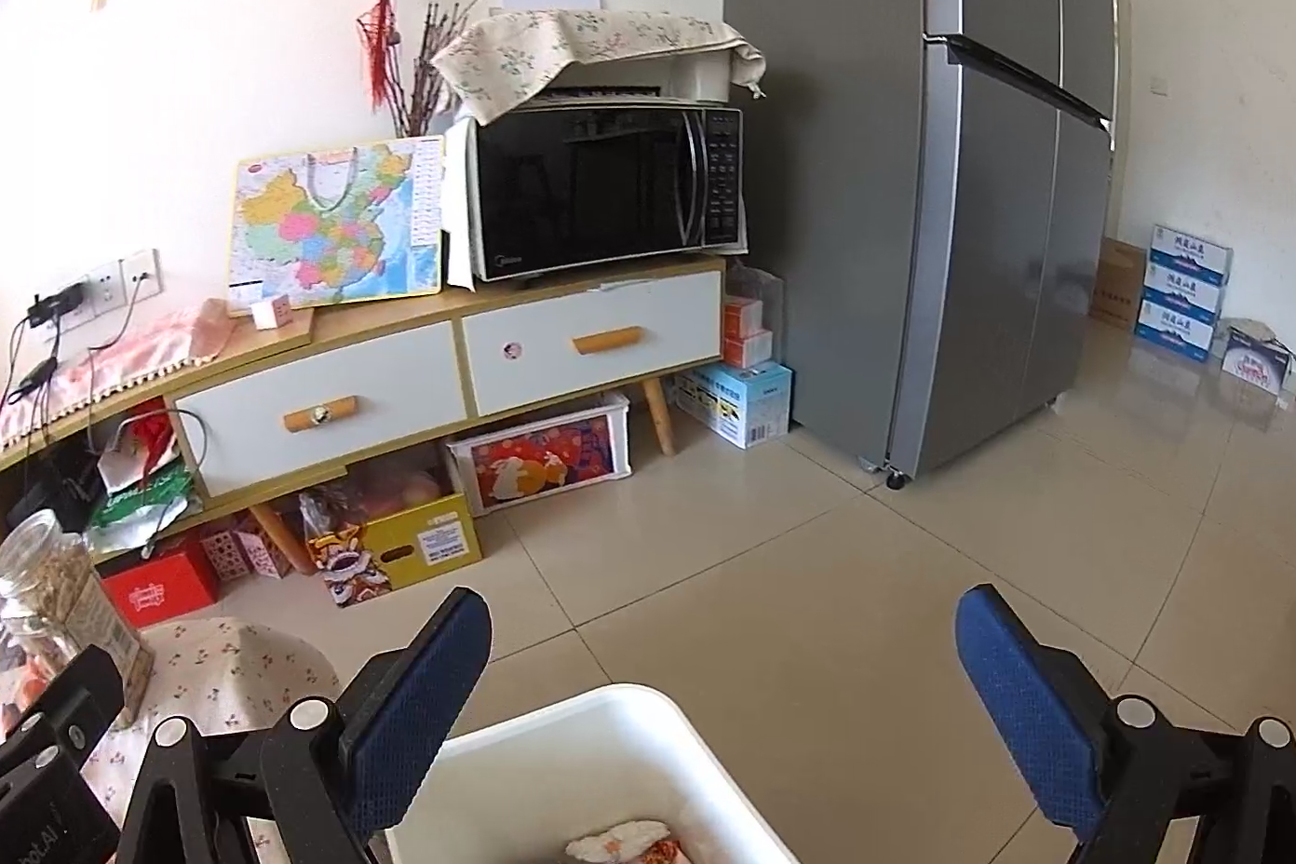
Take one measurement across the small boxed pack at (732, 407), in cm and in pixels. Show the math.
Actual size ~ 16.2 cm
Edges: (732, 368), (732, 442)
Size in the image = 442 - 368 = 74 px
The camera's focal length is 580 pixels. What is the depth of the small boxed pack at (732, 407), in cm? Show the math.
Depth = focal length * actual size / size in the image = 580 * 16.2 / 74 = 127.0 cm
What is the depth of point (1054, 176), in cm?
98.4
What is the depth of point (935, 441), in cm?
103.1
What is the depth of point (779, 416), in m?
1.25
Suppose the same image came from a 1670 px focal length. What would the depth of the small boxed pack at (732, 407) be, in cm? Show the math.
Depth = focal length * actual size / size in the image = 1670 * 16.2 / 74 = 365.6 cm
